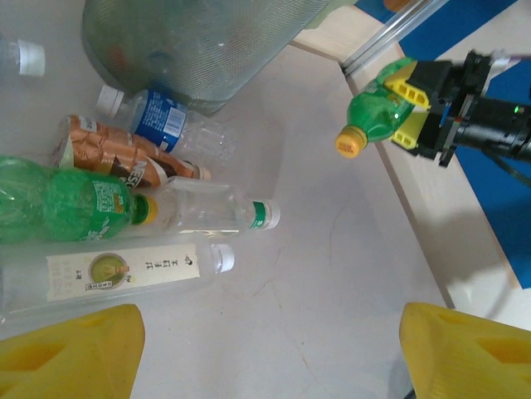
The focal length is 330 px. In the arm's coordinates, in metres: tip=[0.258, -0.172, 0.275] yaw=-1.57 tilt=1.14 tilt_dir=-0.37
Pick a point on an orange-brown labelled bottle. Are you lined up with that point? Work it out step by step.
Orange-brown labelled bottle: at (93, 145)
Where the gripper would land if lowered vertically: (80, 374)
Offset right in the image ≈ -0.052 m (measured parallel to the ground, though from here the point appears right of the landing spot)
Offset up in the image ≈ 0.176 m
Image right, in the arm's axes = (cos(yaw), sin(yaw)) = (cos(-1.57), sin(-1.57)) = (0.001, -1.000)
Image up, in the arm's axes = (-sin(yaw), cos(yaw)) = (1.000, 0.001)
Move = offset right × image right + offset up × image up = -0.052 × (0.001, -1.000) + 0.176 × (1.000, 0.001) = (0.176, 0.052) m
Target = tip + move = (0.258, -0.172) + (0.176, 0.052) = (0.434, -0.120) m
Distance to move = √(0.176² + 0.052²) = 0.184 m
Lined up (within 0.02 m)? 0.184 ≥ 0.02, so no
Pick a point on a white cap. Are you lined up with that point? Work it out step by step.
White cap: at (109, 100)
Where the gripper would land if lowered vertically: (80, 374)
Offset right in the image ≈ -0.052 m (measured parallel to the ground, though from here the point appears right of the landing spot)
Offset up in the image ≈ 0.250 m
Image right, in the arm's axes = (cos(yaw), sin(yaw)) = (cos(-1.57), sin(-1.57)) = (0.001, -1.000)
Image up, in the arm's axes = (-sin(yaw), cos(yaw)) = (1.000, 0.001)
Move = offset right × image right + offset up × image up = -0.052 × (0.001, -1.000) + 0.250 × (1.000, 0.001) = (0.250, 0.052) m
Target = tip + move = (0.258, -0.172) + (0.250, 0.052) = (0.508, -0.120) m
Distance to move = √(0.250² + 0.052²) = 0.255 m
Lined up (within 0.02 m)? 0.255 ≥ 0.02, so no
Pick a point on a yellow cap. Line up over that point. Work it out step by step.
Yellow cap: at (351, 140)
Where the gripper would land if lowered vertically: (80, 374)
Offset right in the image ≈ 0.169 m
Offset up in the image ≈ 0.217 m
Image right, in the arm's axes = (cos(yaw), sin(yaw)) = (cos(-1.57), sin(-1.57)) = (0.001, -1.000)
Image up, in the arm's axes = (-sin(yaw), cos(yaw)) = (1.000, 0.001)
Move = offset right × image right + offset up × image up = 0.169 × (0.001, -1.000) + 0.217 × (1.000, 0.001) = (0.217, -0.169) m
Target = tip + move = (0.258, -0.172) + (0.217, -0.169) = (0.475, -0.341) m
Distance to move = √(0.217² + (-0.169)²) = 0.275 m
Lined up already (within 0.02 m)? 0.275 ≥ 0.02, so no
